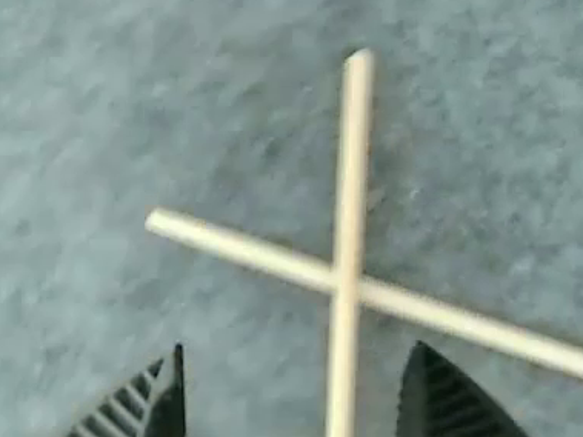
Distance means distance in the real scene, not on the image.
Q: Can you measure the spot at pixel (417, 60) to the spot at pixel (457, 340)?
A: roughly 7.4 cm
Q: Can you measure the spot at pixel (134, 320) to the spot at pixel (106, 222)?
A: roughly 2.8 cm
Q: Can you measure the spot at pixel (513, 116) to the spot at pixel (151, 296)?
A: roughly 10.7 cm
Q: Depth reading at the spot at pixel (417, 60)?
A: Approximately 18.9 cm.
Q: quick q: the spot at pixel (457, 340) under 40 cm from the cam? True or false?
A: True
Q: What's the distance from my viewpoint to the spot at pixel (513, 116)?
A: Close to 18.9 cm.
Q: Are the camera and the spot at pixel (106, 222) more than 30 cm apart? True or false?
A: False
